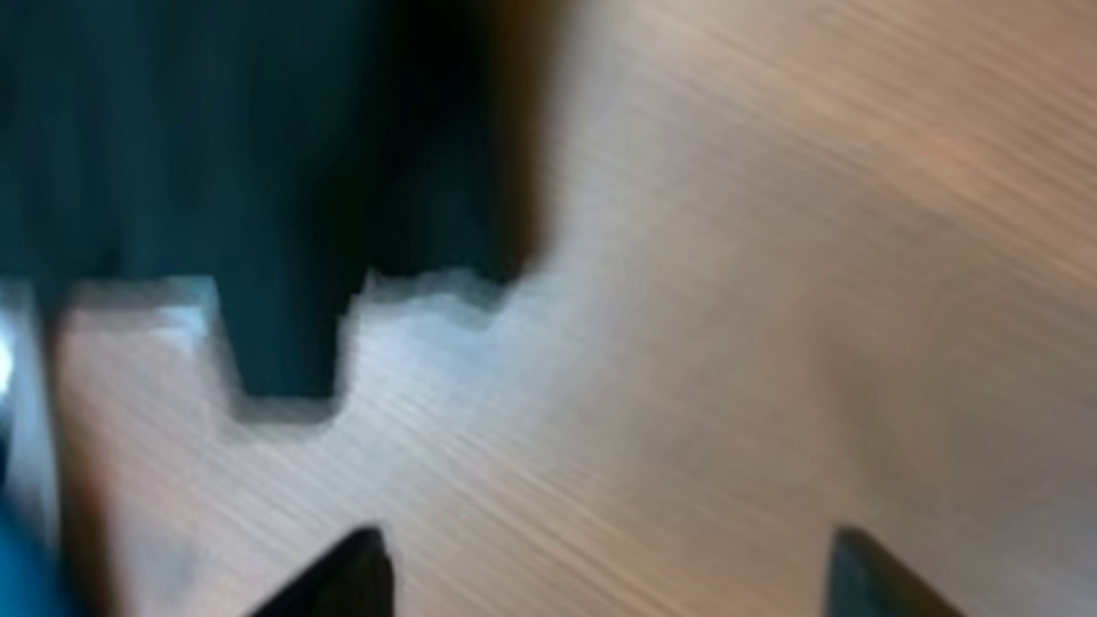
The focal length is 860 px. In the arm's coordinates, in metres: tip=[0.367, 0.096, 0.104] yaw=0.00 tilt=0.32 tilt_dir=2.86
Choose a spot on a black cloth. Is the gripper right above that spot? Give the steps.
Black cloth: at (123, 54)
Going straight down, the gripper lands at: (770, 239)
Error right in the picture ~ -0.113 m
Error up in the picture ~ 0.045 m
Picture right, in the arm's axes = (cos(yaw), sin(yaw)) = (cos(0.00), sin(0.00)) = (1.000, 0.000)
Picture up, in the arm's axes = (-sin(yaw), cos(yaw)) = (0.000, 1.000)
Move = error right * picture right + error up * picture up = -0.113 * (1.000, 0.000) + 0.045 * (0.000, 1.000) = (-0.113, 0.045) m
New position = tip + move = (0.367, 0.096) + (-0.113, 0.045) = (0.254, 0.141) m
Length of the move = sqrt((-0.113)**2 + 0.045**2) = 0.122 m
Lined up (within 0.02 m)? 0.122 >= 0.02, so no
